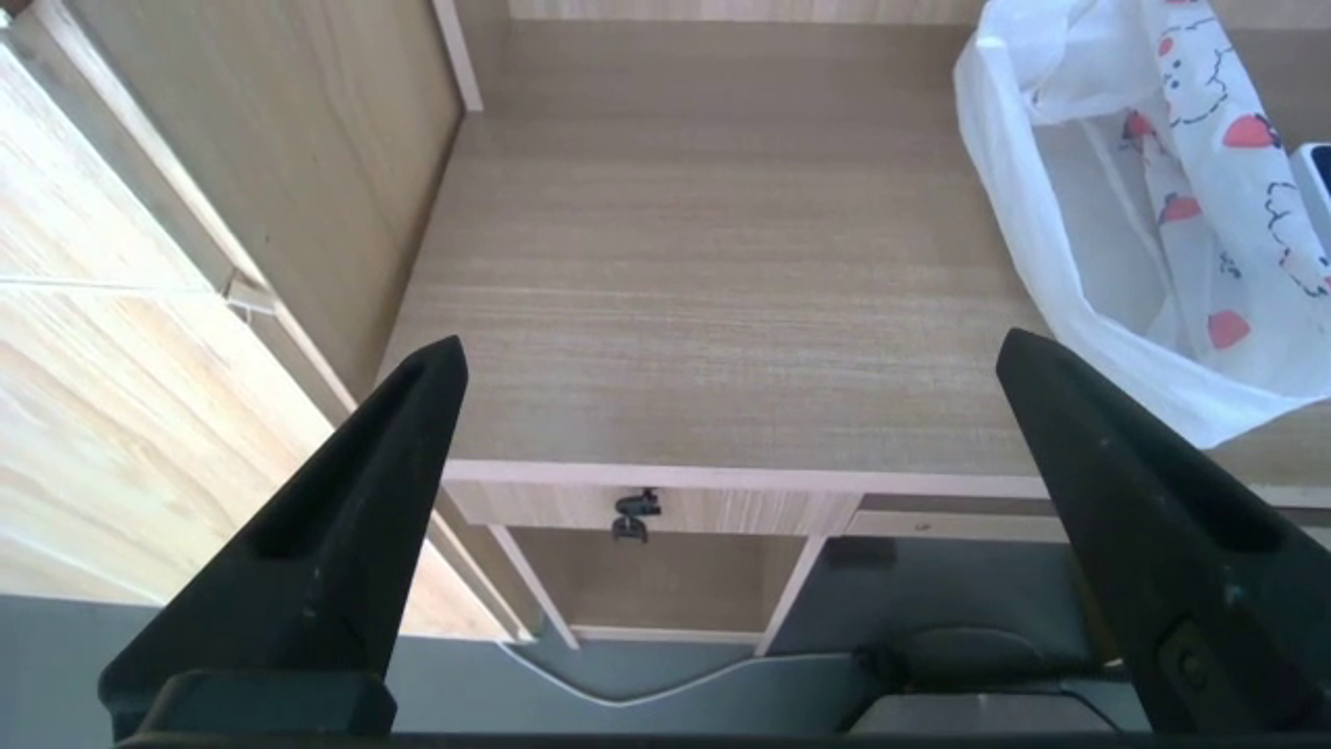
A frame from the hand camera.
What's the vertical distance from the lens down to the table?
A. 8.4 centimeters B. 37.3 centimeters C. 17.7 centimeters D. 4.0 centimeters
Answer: B
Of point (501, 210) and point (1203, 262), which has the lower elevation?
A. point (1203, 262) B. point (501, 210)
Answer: B
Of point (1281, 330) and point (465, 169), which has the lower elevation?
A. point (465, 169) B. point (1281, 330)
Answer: A
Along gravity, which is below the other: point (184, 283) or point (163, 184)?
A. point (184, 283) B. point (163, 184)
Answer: A
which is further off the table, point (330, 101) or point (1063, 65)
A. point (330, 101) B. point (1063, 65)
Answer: A
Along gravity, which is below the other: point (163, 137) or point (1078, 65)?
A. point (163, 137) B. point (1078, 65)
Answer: B
